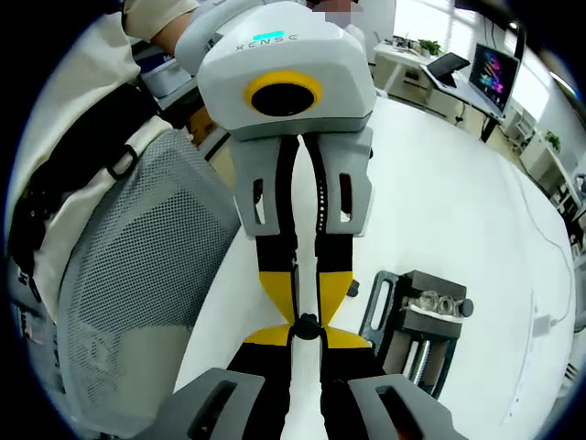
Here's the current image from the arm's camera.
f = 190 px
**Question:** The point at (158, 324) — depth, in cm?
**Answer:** The depth is 18.9 centimeters.

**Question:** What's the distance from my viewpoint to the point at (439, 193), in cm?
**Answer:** 26.5 centimeters from the camera.

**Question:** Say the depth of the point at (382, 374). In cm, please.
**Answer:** The point at (382, 374) sits about 5.4 centimeters away.

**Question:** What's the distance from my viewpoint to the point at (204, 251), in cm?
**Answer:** Close to 24.2 centimeters.

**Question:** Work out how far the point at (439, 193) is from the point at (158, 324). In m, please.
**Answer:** Approximately 0.472 meters.

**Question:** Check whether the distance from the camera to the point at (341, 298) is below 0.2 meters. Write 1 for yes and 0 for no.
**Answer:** 1

